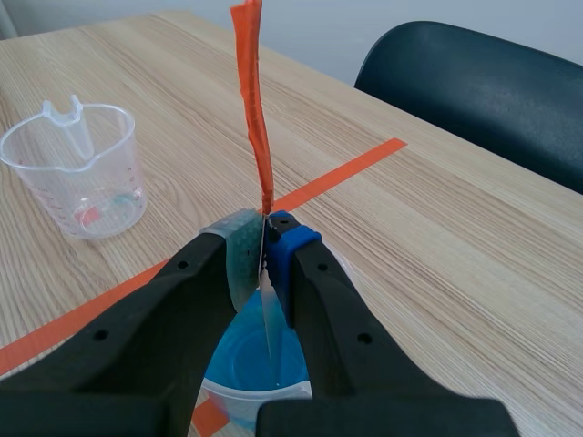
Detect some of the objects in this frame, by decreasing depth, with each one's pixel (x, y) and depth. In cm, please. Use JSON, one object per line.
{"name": "dark green chair", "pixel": [523, 105], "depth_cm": 42.7}
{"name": "clear plastic measuring cup", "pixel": [81, 165], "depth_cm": 33.5}
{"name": "orange tape strip", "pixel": [209, 420], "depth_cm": 21.1}

